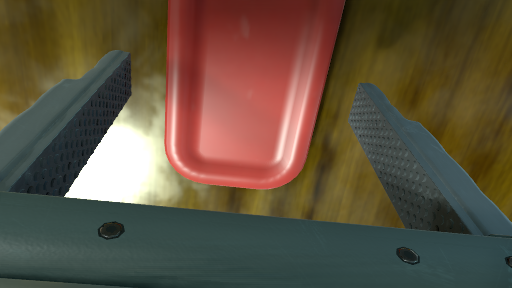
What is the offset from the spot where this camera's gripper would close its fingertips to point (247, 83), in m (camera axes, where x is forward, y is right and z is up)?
(0.030, 0.001, 0.008)

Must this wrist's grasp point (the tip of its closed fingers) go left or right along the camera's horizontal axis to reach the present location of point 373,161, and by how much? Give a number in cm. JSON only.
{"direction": "right", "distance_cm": 6.0}

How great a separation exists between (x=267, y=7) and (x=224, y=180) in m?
0.12

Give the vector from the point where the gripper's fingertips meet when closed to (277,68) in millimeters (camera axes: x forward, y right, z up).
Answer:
(26, 19, 16)

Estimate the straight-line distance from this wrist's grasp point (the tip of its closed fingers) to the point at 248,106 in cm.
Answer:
3.9

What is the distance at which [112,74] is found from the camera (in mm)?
167

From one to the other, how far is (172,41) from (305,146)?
10.8 cm

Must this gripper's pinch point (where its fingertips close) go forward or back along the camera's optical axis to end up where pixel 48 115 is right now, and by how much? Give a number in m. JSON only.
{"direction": "back", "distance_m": 0.081}

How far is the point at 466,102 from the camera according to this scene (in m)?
0.27

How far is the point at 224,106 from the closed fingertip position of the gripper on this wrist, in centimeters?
4.1

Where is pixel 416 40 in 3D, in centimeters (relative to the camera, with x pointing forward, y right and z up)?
(24.6, 10.4, 6.7)

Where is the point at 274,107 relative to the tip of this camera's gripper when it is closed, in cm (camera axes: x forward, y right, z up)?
(3.9, 1.8, -0.7)

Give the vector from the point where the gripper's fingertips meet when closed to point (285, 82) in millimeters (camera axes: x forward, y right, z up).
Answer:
(31, 24, 8)

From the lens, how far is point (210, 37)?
8.73 inches

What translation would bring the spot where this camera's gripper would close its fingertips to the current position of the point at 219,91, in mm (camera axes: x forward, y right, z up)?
(33, -17, 3)

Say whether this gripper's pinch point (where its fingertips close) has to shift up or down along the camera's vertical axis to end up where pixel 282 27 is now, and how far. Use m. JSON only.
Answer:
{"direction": "up", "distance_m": 0.037}

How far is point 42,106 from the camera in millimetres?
131

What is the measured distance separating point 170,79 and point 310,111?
9.0 centimetres

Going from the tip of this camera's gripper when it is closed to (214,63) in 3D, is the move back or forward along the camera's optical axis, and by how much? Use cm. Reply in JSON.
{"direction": "forward", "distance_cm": 2.4}

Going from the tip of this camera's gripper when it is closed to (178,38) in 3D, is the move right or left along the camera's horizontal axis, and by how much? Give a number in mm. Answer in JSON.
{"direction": "left", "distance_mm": 39}
